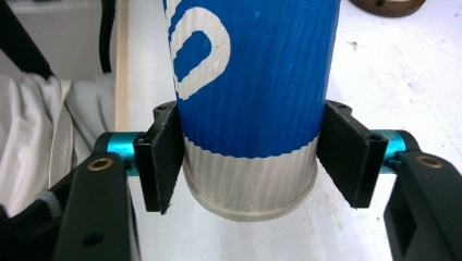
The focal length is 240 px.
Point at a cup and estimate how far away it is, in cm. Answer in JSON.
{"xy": [252, 46], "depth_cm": 6.9}
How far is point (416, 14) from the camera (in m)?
0.30
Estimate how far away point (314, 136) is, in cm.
9.1
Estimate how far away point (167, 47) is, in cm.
26.5
